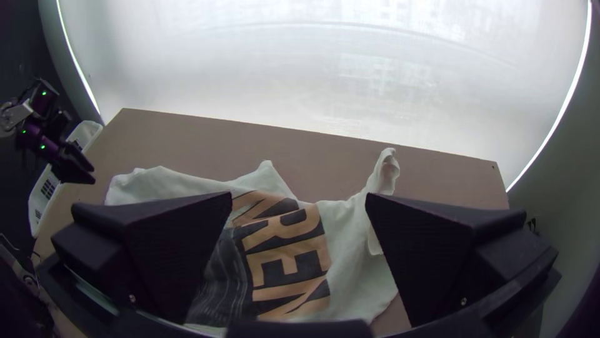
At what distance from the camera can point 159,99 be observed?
0.61 m

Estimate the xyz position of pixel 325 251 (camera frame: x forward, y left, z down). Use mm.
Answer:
(239, -31, 132)

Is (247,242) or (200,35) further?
(200,35)

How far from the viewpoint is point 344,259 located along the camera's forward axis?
22.3 cm

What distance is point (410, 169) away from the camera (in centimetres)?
36.6

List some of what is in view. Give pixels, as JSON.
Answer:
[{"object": "printed cloth", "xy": [344, 275]}]

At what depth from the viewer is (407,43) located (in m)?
0.37

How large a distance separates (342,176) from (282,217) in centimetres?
14.9

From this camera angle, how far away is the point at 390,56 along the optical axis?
1.294ft

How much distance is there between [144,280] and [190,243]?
2.6 cm

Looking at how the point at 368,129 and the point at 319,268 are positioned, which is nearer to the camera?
the point at 319,268

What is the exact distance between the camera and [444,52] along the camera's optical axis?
1.145 feet

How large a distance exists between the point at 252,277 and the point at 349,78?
416mm

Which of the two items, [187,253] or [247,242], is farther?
[247,242]

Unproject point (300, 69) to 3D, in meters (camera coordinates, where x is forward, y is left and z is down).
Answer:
(0.462, 0.001, -0.166)

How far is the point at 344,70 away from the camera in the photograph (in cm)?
44.0

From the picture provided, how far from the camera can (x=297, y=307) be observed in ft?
0.64

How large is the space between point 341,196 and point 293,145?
14.5 centimetres
